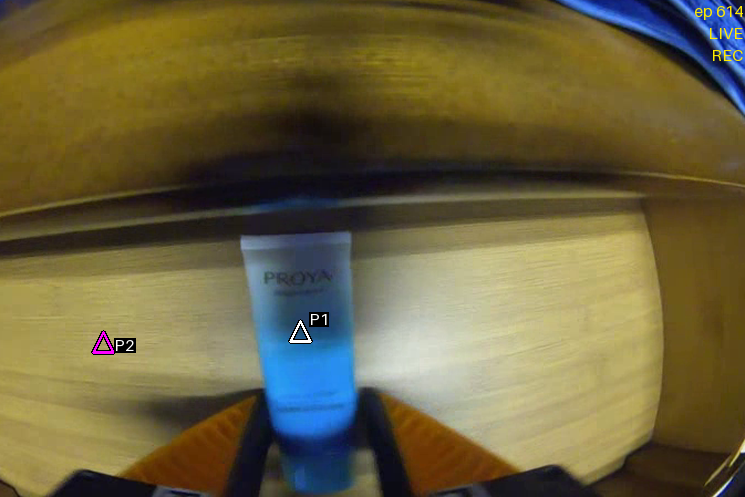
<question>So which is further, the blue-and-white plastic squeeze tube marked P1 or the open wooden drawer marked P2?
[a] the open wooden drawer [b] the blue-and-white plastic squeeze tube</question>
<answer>[a] the open wooden drawer</answer>
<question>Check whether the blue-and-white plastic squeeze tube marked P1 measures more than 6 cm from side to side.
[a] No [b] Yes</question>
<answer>[a] No</answer>
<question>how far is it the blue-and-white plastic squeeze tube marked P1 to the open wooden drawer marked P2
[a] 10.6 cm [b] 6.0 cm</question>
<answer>[a] 10.6 cm</answer>
